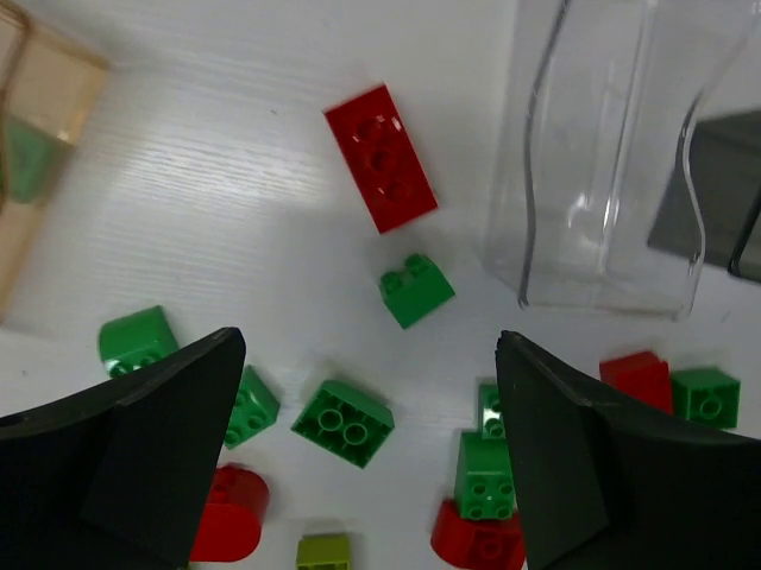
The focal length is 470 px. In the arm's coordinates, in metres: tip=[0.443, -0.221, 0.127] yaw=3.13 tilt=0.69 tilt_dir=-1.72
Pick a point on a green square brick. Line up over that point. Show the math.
Green square brick: pixel (706, 394)
Going straight down, the gripper lands at: (348, 279)
Offset right in the image ≈ 0.207 m
Offset up in the image ≈ -0.067 m
Image right, in the arm's axes = (cos(yaw), sin(yaw)) = (cos(3.13), sin(3.13)) = (-1.000, 0.012)
Image up, in the arm's axes = (-sin(yaw), cos(yaw)) = (-0.012, -1.000)
Move = offset right * image right + offset up * image up = 0.207 * (-1.000, 0.012) + (-0.067) * (-0.012, -1.000) = (-0.206, 0.069) m
New position = tip + move = (0.443, -0.221) + (-0.206, 0.069) = (0.237, -0.152) m
Length of the move = sqrt((-0.206)^2 + 0.069^2) = 0.217 m
Lined up before the move (within 0.02 m)? 0.217 >= 0.02, so no
